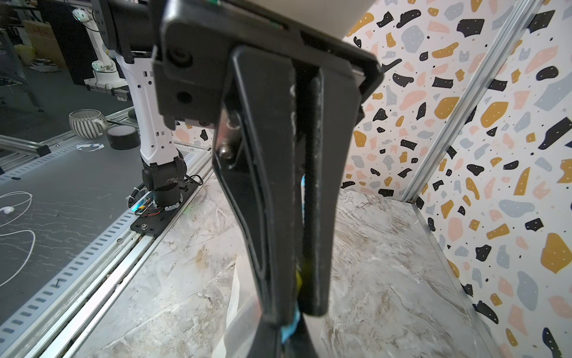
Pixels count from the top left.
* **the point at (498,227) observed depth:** 0.454 m
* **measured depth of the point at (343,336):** 0.368 m
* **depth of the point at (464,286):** 0.504 m
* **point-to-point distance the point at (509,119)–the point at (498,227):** 0.240 m
